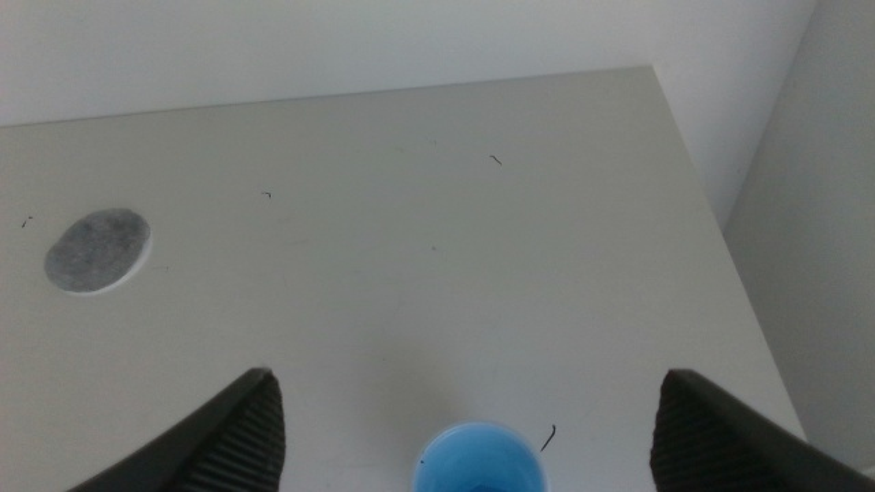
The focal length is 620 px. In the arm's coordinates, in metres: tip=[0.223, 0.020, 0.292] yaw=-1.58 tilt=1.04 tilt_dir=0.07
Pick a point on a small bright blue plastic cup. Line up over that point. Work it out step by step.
Small bright blue plastic cup: pixel (477, 459)
Where the gripper would land: below the picture
Offset right in the picture ≈ -0.018 m
Offset up in the picture ≈ 0.082 m
Picture right, in the arm's axes = (cos(yaw), sin(yaw)) = (cos(-1.58), sin(-1.58)) = (-0.009, -1.000)
Picture up, in the arm's axes = (-sin(yaw), cos(yaw)) = (1.000, -0.009)
Move = offset right · picture right + offset up · picture up = -0.018 · (-0.009, -1.000) + 0.082 · (1.000, -0.009) = (0.082, 0.017) m
New position = tip + move = (0.223, 0.020) + (0.082, 0.017) = (0.305, 0.037) m
Length of the move = √(0.082² + 0.017²) = 0.084 m
Already lined up (within 0.02 m)? 0.084 ≥ 0.02, so no
